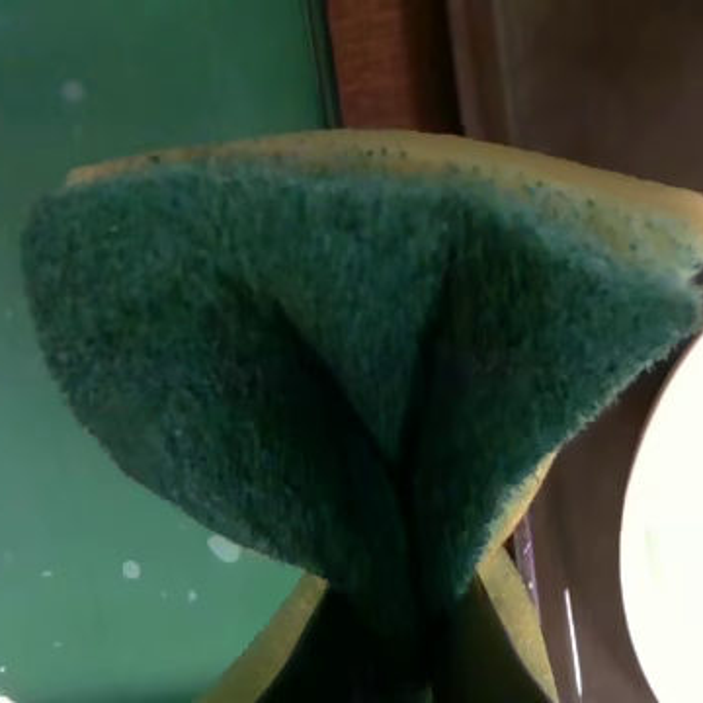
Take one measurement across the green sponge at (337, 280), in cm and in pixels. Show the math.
Actual size ≈ 4.9 cm
Edges: (171, 154), (555, 446)
Size in pixels = √((555 − 171)² + (446 − 154)²) = 482 px
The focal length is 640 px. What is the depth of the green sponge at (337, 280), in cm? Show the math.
Depth = focal length × actual size / size in pixels = 640 × 4.9 / 482 = 6.5 cm
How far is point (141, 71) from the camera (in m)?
0.174
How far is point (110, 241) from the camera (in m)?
0.065
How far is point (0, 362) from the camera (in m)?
0.184
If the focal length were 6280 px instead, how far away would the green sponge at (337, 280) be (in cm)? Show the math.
Depth = focal length × actual size / size in pixels = 6280 × 4.9 / 482 = 63.8 cm
